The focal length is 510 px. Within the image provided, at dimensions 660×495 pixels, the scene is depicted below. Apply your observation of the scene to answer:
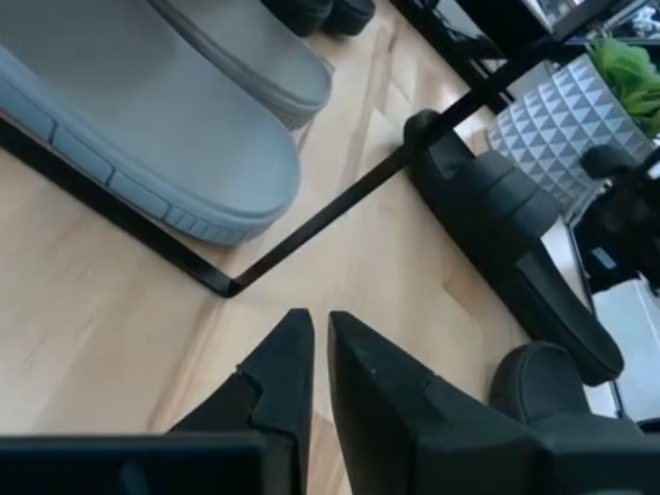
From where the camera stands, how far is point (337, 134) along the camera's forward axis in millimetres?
326

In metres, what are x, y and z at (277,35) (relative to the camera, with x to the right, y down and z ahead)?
(-0.031, -0.125, 0.293)

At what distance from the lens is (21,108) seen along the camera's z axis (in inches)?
6.41

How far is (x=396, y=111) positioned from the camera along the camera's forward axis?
0.420 metres

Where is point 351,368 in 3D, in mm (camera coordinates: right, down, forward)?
(3, 19, 82)

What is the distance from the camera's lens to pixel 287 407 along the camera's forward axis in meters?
0.064

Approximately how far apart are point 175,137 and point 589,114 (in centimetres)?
44.4

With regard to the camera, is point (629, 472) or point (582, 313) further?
point (582, 313)

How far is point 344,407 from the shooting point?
0.087 m

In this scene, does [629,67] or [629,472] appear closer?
[629,472]

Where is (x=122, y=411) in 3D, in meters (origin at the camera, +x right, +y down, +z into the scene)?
(-0.062, 0.049, 0.144)

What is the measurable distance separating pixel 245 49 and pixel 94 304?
0.164m

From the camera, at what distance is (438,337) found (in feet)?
0.963

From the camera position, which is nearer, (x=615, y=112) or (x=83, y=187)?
(x=83, y=187)

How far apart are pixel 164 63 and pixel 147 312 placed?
112 mm

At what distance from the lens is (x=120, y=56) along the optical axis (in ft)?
0.647

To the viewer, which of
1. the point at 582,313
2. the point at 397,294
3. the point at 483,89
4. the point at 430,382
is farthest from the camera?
the point at 582,313

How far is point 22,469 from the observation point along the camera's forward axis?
0.106 feet

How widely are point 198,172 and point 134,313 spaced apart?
6.2 cm

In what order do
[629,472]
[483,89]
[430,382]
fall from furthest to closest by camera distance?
1. [483,89]
2. [430,382]
3. [629,472]

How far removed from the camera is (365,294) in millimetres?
260

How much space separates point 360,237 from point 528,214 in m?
0.143

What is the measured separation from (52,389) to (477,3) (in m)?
0.151
